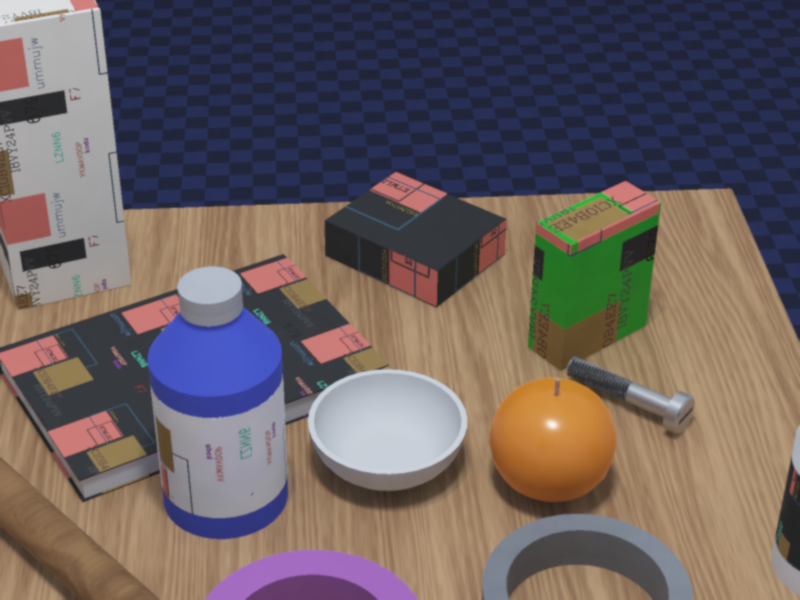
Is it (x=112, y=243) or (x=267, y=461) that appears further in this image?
(x=112, y=243)

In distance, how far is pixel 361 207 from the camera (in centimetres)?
100.9

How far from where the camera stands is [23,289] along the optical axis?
0.960 m

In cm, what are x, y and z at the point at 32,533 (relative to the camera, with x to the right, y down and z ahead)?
(-17.9, 11.4, 78.7)

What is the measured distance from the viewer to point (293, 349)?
91.3 centimetres

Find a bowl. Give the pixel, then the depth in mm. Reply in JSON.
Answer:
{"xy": [387, 428], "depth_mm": 877}

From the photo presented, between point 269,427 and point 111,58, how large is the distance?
2.315 metres

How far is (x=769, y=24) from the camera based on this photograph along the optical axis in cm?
312.5

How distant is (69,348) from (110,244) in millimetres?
82

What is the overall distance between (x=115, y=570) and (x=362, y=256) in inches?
11.72

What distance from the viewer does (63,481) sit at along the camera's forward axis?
2.783ft

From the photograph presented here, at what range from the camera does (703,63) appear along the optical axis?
2.996m

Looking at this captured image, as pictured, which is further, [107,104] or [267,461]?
[107,104]

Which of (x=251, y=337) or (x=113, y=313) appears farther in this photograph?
(x=113, y=313)

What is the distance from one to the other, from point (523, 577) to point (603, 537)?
44 millimetres

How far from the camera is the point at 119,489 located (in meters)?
0.844

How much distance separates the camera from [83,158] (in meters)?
0.926

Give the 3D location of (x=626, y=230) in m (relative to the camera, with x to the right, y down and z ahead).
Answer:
(0.126, -0.039, 0.898)
